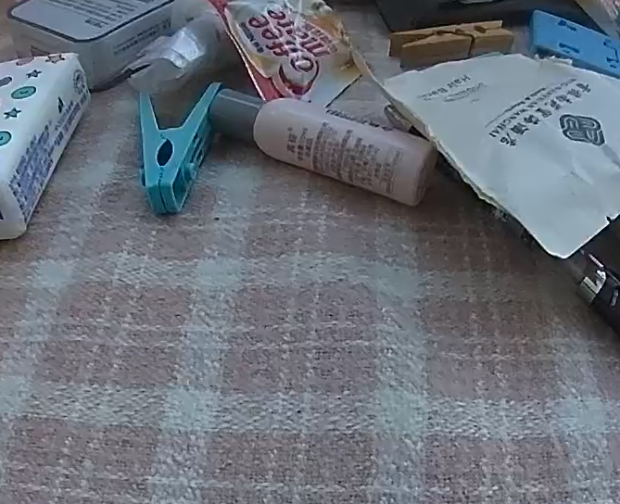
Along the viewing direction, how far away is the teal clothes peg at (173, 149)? Somewhere near 167mm.
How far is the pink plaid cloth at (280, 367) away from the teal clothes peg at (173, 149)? I get 76mm.
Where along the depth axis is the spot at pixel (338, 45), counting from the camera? Roughly 209mm from the viewpoint.
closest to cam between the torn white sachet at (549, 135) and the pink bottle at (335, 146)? The torn white sachet is nearer the lens.
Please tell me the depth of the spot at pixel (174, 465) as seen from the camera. 115mm or so.
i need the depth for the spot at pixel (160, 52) It's 180mm away.
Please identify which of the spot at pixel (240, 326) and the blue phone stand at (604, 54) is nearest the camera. Looks like the spot at pixel (240, 326).
